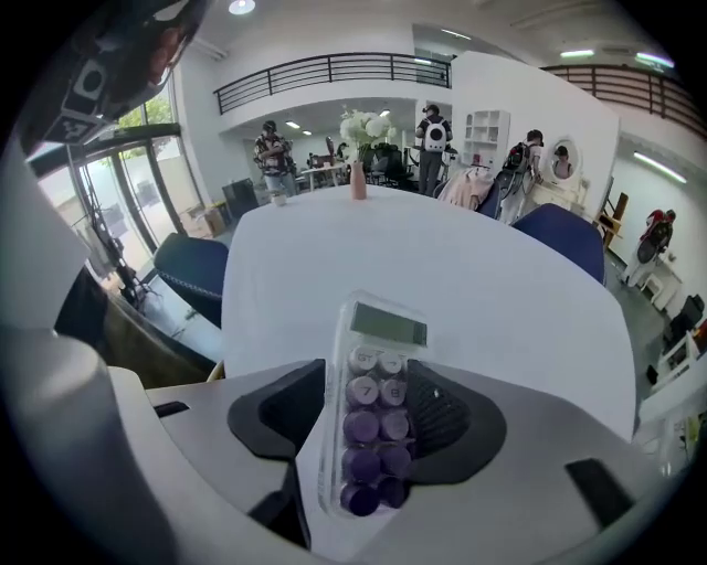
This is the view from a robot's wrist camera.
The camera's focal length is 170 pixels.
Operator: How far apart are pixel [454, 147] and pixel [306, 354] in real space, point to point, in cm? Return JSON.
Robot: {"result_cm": 489.8}
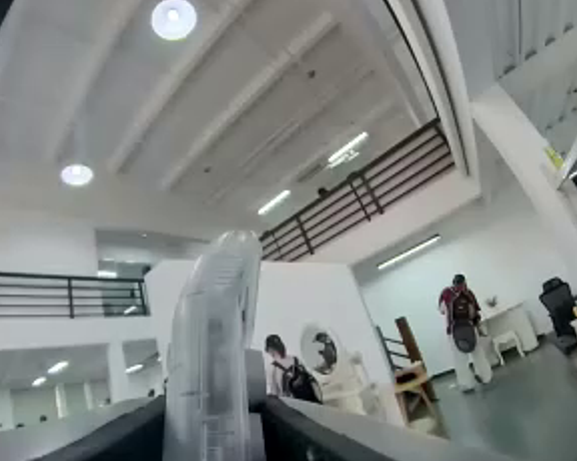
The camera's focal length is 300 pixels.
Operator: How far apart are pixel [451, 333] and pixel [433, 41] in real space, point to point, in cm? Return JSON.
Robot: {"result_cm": 339.7}
